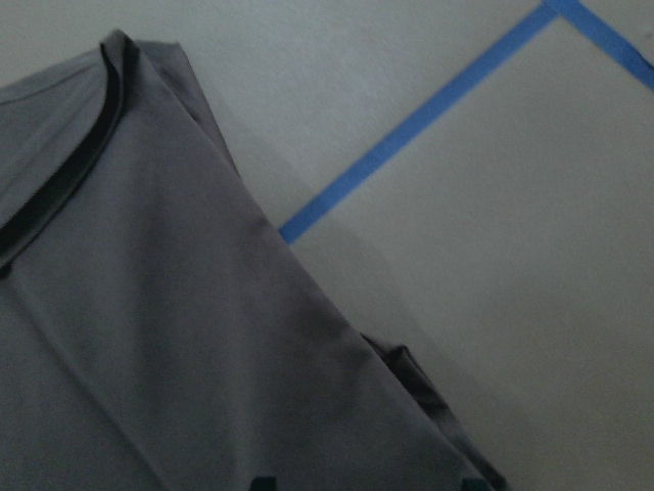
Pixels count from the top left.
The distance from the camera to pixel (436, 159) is 21cm.
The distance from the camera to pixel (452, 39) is 22cm.
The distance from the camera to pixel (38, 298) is 25cm.
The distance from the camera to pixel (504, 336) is 19cm.
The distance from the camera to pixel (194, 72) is 25cm.
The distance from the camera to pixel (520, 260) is 20cm.
